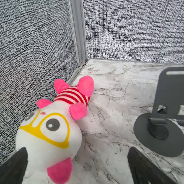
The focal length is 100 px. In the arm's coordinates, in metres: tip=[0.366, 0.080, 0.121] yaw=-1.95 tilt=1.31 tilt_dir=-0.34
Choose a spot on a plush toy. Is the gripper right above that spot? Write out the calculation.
Plush toy: pixel (49, 140)
Going straight down, the gripper lands at: (87, 182)
Error right in the picture ≈ -0.047 m
Error up in the picture ≈ 0.036 m
Picture right, in the arm's axes = (cos(yaw), sin(yaw)) = (cos(-1.95), sin(-1.95)) = (-0.370, -0.929)
Picture up, in the arm's axes = (-sin(yaw), cos(yaw)) = (0.929, -0.370)
Move = error right × picture right + error up × picture up = -0.047 × (-0.370, -0.929) + 0.036 × (0.929, -0.370) = (0.051, 0.030) m
Target = tip + move = (0.366, 0.080) + (0.051, 0.030) = (0.417, 0.110) m
Distance to move = √(0.051² + 0.030²) = 0.059 m
Lined up (within 0.02 m)? 0.059 ≥ 0.02, so no
